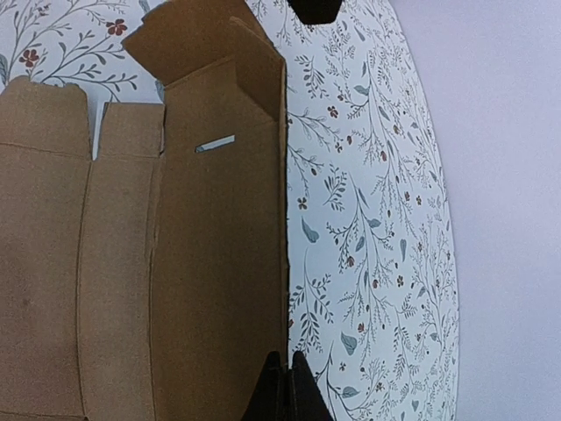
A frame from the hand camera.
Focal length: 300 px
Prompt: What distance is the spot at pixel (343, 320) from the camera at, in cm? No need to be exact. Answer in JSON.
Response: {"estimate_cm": 29}

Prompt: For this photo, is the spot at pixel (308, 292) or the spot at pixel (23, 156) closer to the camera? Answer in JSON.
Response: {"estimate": "spot at pixel (23, 156)"}

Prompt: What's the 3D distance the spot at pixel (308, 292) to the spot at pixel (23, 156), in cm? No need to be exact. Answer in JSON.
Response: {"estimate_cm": 26}

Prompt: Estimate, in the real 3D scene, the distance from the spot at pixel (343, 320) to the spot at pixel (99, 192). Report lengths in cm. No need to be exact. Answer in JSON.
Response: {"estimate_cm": 26}

